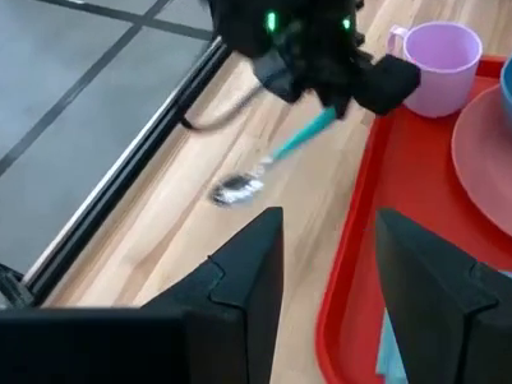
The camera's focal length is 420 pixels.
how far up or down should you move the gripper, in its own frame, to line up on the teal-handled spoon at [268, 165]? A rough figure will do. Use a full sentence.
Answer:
The gripper's vertical error to the teal-handled spoon at [268, 165], expressed in its own frame, is 13 centimetres down.
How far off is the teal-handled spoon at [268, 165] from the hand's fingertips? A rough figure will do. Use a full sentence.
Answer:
The distance from the fingertips to the teal-handled spoon at [268, 165] is 41 centimetres.
